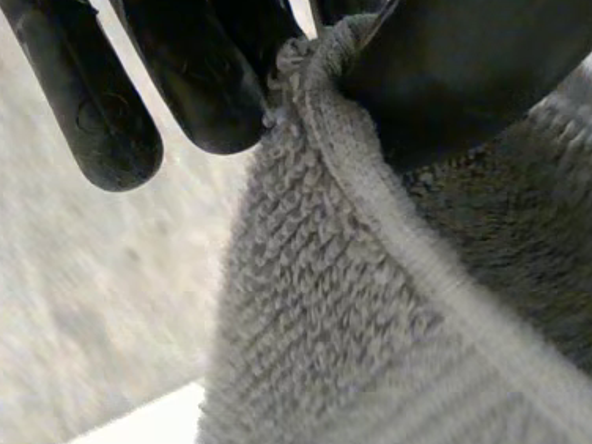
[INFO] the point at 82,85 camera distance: 12 cm
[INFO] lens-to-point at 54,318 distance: 59 cm
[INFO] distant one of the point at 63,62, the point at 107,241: the point at 107,241
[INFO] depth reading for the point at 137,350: 63 cm
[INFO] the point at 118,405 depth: 62 cm
